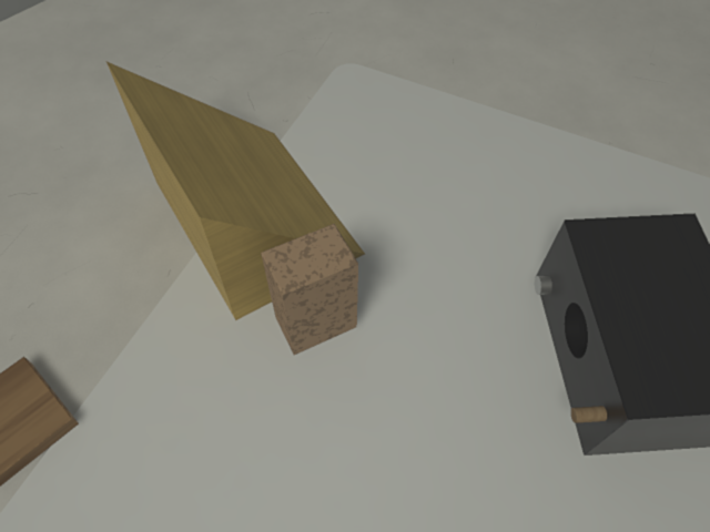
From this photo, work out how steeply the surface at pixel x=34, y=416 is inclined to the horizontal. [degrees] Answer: 0
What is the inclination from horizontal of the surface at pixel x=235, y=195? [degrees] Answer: 48
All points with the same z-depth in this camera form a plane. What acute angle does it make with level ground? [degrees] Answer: 32
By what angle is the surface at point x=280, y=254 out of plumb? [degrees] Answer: 90
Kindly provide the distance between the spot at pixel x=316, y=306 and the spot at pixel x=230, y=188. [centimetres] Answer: 8
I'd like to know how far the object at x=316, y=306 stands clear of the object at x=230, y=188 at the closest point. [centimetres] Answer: 1
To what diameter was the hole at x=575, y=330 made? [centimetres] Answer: 3
